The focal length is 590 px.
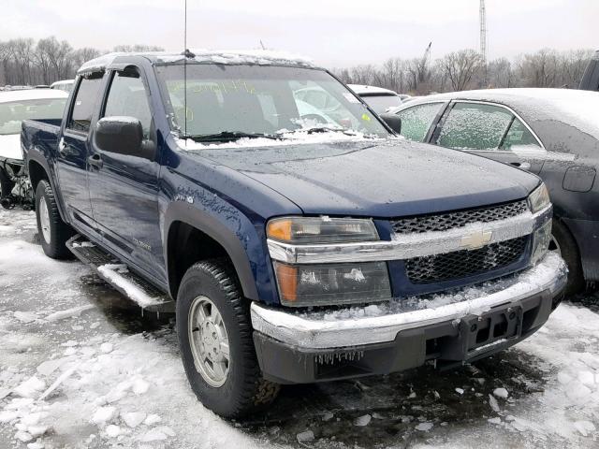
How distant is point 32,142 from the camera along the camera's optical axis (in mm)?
5883

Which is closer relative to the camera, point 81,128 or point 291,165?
point 291,165

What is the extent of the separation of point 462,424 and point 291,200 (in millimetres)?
1464

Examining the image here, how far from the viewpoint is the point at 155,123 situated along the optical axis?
344 centimetres

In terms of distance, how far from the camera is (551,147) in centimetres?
435

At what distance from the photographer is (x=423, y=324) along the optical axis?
2.47 metres

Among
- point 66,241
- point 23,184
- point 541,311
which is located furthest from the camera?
point 23,184

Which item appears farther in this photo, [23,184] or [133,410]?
[23,184]

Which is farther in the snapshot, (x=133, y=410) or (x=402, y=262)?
(x=133, y=410)

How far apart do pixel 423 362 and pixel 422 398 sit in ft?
2.51

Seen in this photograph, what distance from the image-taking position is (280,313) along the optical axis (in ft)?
8.04

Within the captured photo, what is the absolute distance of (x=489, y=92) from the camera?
509 centimetres

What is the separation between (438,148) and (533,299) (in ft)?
3.98

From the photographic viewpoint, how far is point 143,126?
11.9 feet

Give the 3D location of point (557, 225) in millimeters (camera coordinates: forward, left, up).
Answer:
(4215, -1837, -10)

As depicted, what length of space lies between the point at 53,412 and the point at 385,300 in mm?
1872

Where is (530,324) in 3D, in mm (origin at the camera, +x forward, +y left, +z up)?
(2877, -1122, -485)

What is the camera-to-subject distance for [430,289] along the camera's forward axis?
2613 millimetres

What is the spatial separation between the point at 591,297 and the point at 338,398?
2577mm

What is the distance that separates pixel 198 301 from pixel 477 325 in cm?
136

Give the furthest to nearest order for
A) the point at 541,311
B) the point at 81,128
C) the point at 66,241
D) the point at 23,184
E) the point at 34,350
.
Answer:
the point at 23,184, the point at 66,241, the point at 81,128, the point at 34,350, the point at 541,311

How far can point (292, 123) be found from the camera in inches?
147

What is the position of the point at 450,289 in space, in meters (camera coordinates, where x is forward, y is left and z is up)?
(2.69, -0.69, -0.30)
